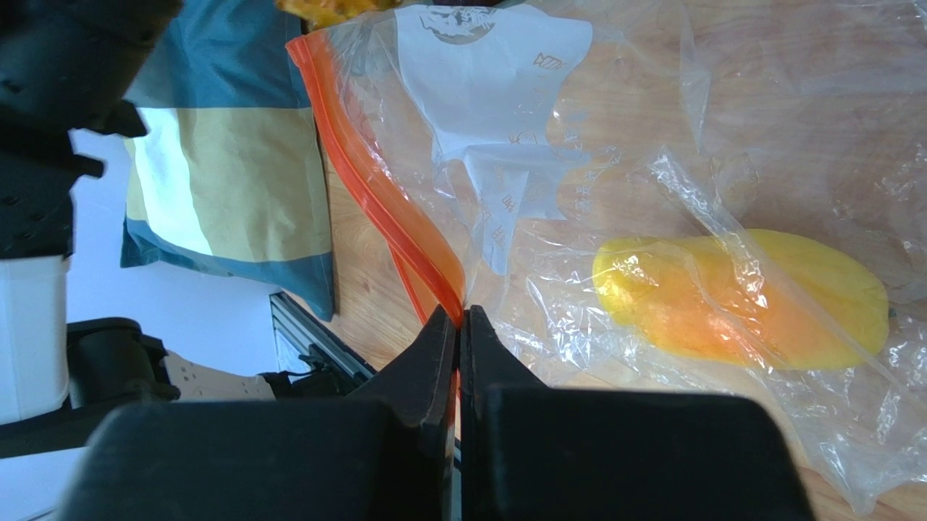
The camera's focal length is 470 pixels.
Query: I'd like to know the width of the mango at (715,308). In centimeters, please. Leave out the unit.
Result: 5.9
Query: For this image, determine the depth of the mango at (715,308). In centimeters, please. Leave out the unit.
Result: 23.0
